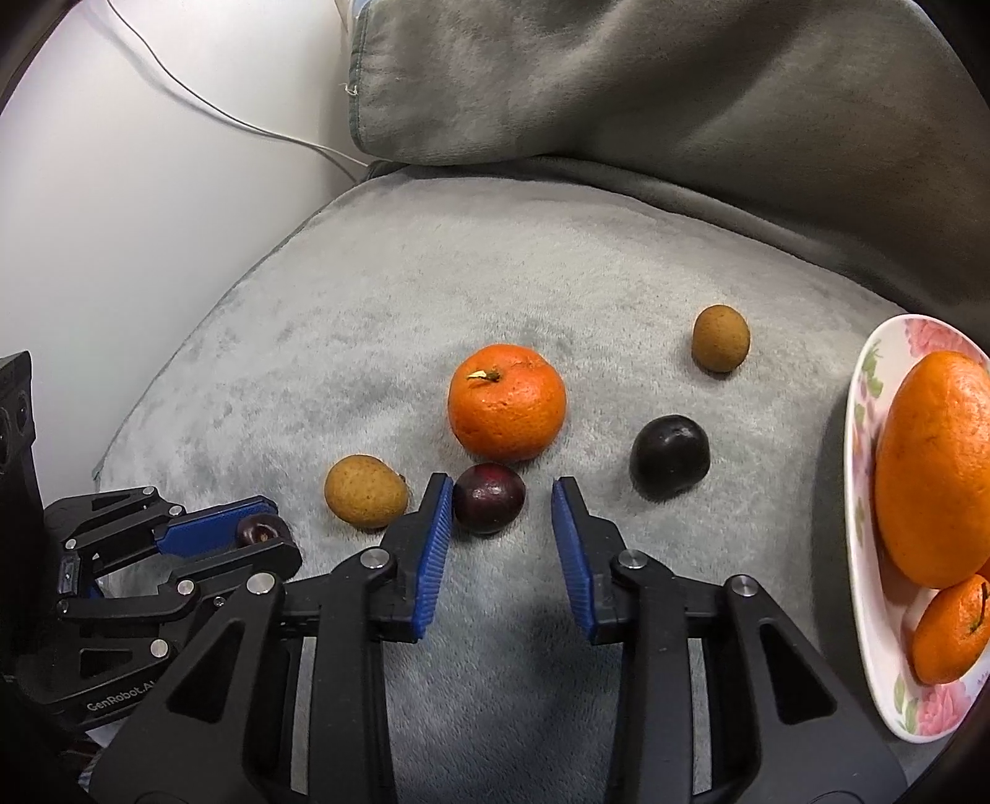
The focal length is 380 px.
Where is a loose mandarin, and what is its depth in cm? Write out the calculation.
Pixel: (507, 402)
Endpoints: (447, 396), (565, 412)
Size in the image = √((565 − 447)² + (412 − 396)²) = 119 px
Actual size ≈ 3.9 cm
Distance from the camera = focal length × actual size / size in the image = 380 × 3.9 / 119 = 12.5 cm
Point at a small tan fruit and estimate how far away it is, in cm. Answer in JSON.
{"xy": [365, 493], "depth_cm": 11.8}
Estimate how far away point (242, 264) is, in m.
0.282
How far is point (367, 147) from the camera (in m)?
0.274
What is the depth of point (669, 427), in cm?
10.6
